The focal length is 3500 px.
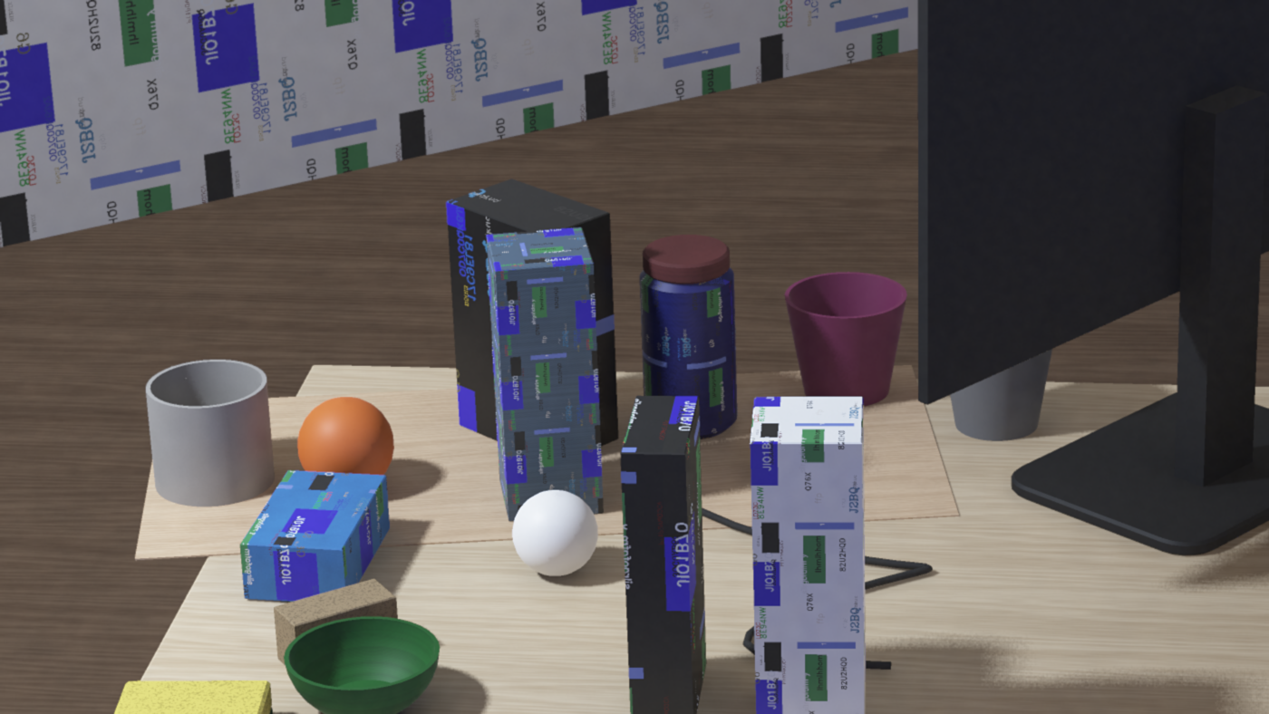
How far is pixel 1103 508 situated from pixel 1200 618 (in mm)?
151

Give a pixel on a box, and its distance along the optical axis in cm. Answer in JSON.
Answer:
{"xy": [663, 554], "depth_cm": 208.4}

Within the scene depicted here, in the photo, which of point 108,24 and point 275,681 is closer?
point 275,681

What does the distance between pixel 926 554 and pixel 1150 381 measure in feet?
7.307

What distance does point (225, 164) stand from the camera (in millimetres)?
5228

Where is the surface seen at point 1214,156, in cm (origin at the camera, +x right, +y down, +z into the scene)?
(38.1, -13.2, 230.1)

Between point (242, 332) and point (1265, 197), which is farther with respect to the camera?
point (242, 332)

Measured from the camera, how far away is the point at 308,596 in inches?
90.46

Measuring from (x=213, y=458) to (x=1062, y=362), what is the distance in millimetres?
2314

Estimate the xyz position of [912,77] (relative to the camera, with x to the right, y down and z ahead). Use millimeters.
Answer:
(449, -452, 5656)

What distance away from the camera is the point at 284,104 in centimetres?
524.3

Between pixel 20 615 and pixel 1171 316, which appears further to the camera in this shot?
pixel 1171 316

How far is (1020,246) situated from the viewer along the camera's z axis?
2225 mm

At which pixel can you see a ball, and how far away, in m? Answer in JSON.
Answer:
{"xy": [555, 533], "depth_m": 2.293}

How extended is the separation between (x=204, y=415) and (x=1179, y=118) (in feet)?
2.274

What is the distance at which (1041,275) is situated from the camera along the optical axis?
7.380 ft

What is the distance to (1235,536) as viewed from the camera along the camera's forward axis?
2340 millimetres

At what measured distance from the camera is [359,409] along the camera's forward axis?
242.7 centimetres

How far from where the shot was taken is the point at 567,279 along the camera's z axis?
2337mm
